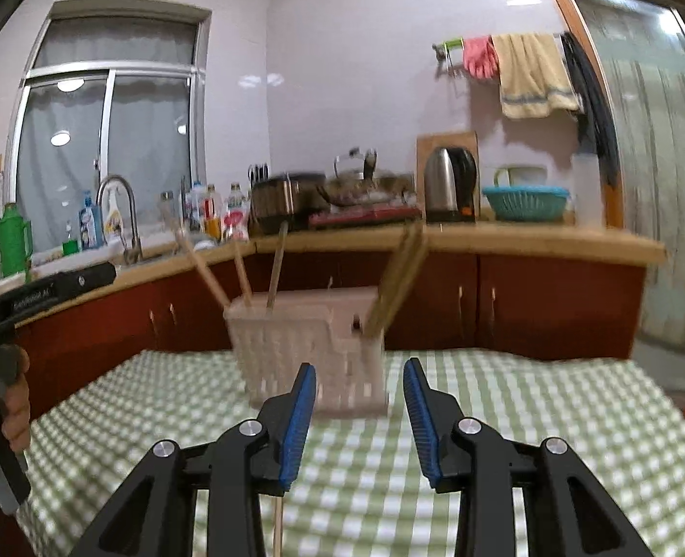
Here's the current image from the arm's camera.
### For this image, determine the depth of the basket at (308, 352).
31.6 centimeters.

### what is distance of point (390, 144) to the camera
120.3 centimeters.

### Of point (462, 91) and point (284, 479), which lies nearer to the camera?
Point (284, 479).

